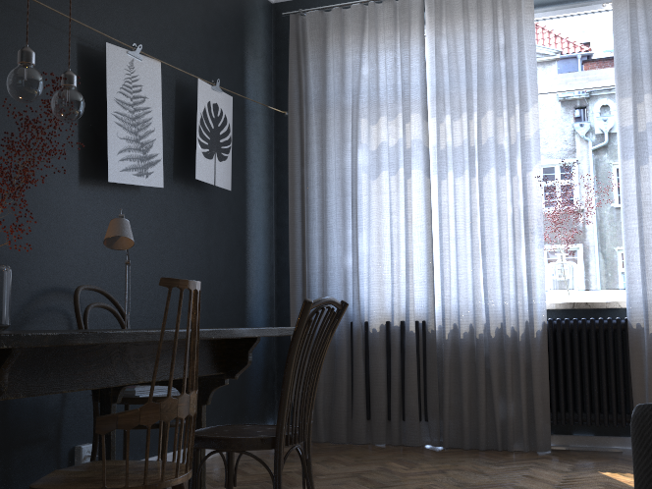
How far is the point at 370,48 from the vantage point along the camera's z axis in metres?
5.49

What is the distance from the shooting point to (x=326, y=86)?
18.5 ft

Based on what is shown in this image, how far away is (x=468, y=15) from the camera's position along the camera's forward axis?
5269 mm

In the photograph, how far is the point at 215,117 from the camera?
496cm

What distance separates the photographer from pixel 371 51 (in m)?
5.49

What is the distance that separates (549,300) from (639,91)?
4.29 ft

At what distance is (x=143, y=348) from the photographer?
2.65 meters

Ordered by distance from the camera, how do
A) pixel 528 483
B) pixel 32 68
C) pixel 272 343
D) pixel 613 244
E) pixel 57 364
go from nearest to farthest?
pixel 57 364, pixel 32 68, pixel 528 483, pixel 613 244, pixel 272 343

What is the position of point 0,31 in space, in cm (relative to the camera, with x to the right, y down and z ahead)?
(-133, -87, 354)

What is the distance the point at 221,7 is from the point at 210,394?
117 inches

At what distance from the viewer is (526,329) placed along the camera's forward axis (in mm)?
5018

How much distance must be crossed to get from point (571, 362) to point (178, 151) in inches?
98.9

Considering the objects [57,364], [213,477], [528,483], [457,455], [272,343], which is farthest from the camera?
[272,343]

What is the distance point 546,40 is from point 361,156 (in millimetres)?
1378

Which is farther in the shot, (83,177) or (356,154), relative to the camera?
(356,154)

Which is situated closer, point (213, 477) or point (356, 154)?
point (213, 477)

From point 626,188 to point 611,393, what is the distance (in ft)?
3.73

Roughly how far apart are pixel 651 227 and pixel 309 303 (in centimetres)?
286

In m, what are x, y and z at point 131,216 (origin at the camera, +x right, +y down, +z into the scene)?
(-0.97, -0.14, 4.34)

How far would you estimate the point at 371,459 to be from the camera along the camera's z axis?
4764mm

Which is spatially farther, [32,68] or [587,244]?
[587,244]

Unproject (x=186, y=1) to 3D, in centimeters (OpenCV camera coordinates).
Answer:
(-80, -139, 492)

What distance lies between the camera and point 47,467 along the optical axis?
3.71 meters
